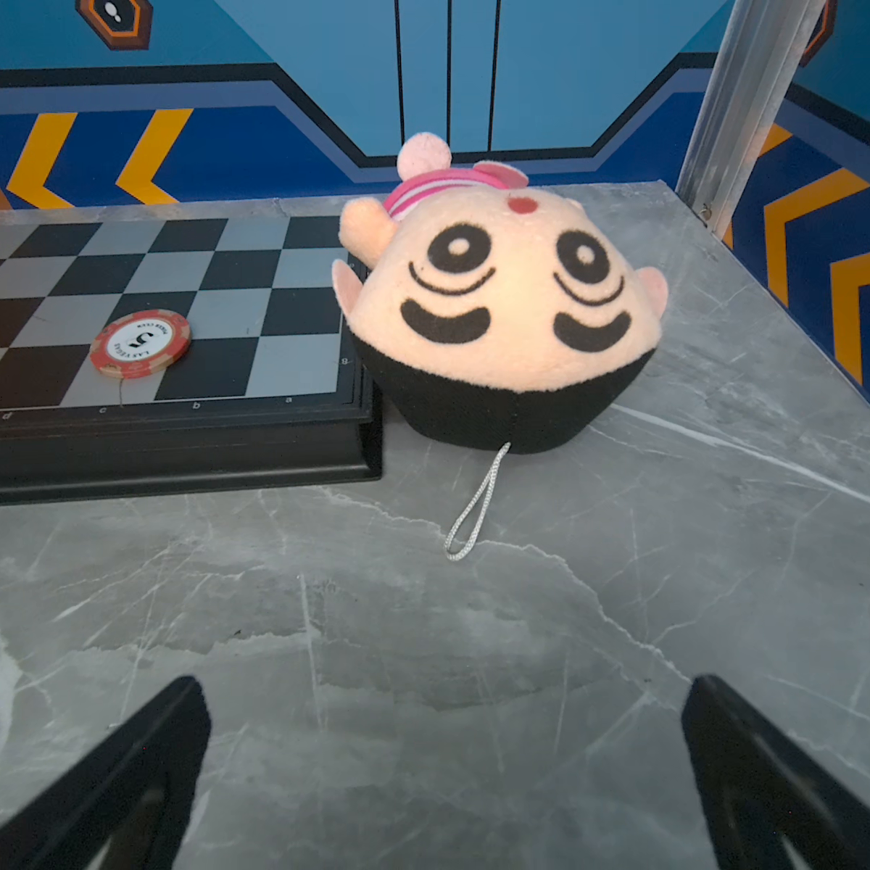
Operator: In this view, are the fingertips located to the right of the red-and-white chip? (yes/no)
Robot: Yes
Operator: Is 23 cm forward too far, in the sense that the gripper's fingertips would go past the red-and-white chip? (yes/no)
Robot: Yes
